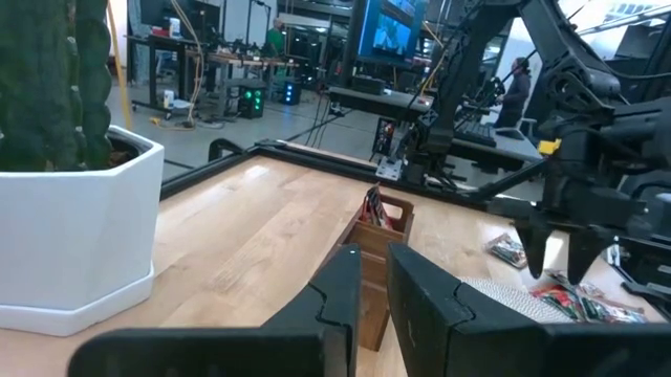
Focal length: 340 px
How far into the scene is the surface at (167, 82), counting from the camera (meters)? Answer in JSON.
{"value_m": 4.007}

What distance separates the surface at (141, 126) from the surface at (23, 43) (meters)? Answer in JSON.
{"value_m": 3.876}

For this image, determine the depth of the surface at (5, 154). [meters] Answer in JSON.
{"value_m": 0.238}

Camera distance of the surface at (100, 265) (meters)? Answer in JSON.
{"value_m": 0.268}

Estimate the distance that separates the surface at (100, 265) and the surface at (385, 334). [meters] Answer in JSON.
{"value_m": 0.259}

Could you estimate how far the surface at (141, 126) is from the camera (meters)? Answer in JSON.
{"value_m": 3.557}

Quick one: the surface at (23, 43) or the surface at (552, 49), which is farther out from the camera? Answer in JSON.
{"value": "surface at (552, 49)"}

How far away does the surface at (385, 334) sit from the point where this was shot (meters)? Answer in JSON.
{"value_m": 0.335}

